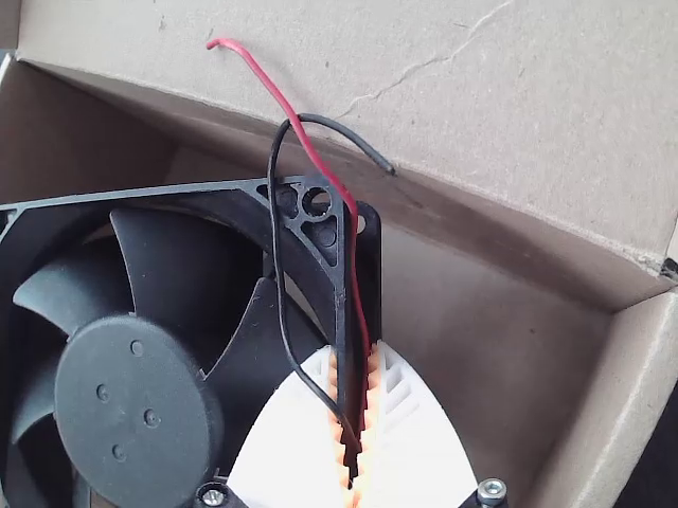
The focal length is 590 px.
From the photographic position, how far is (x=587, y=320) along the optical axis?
157 millimetres

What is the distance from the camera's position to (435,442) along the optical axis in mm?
113

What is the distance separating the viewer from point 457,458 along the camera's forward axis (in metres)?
0.11

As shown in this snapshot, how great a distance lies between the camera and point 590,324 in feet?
0.51
